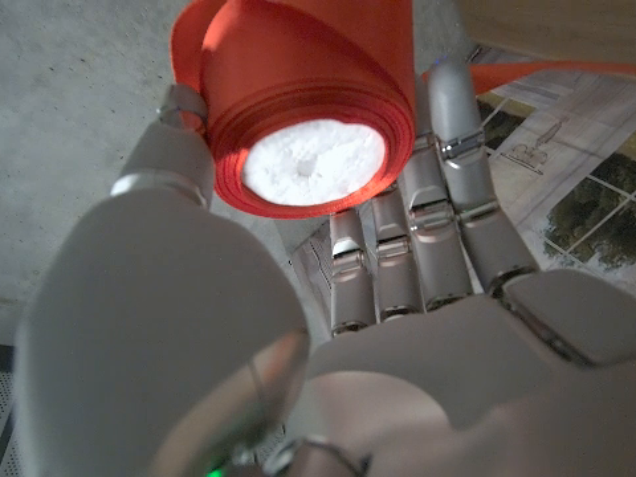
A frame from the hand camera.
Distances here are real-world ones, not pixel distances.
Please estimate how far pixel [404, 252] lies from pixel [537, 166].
65.5 cm.
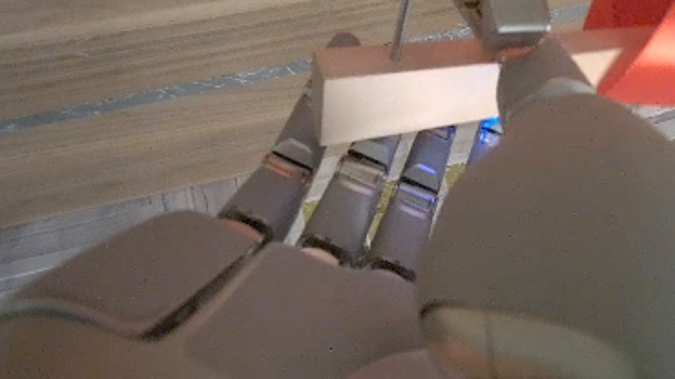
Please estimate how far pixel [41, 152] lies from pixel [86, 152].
2.8 cm.
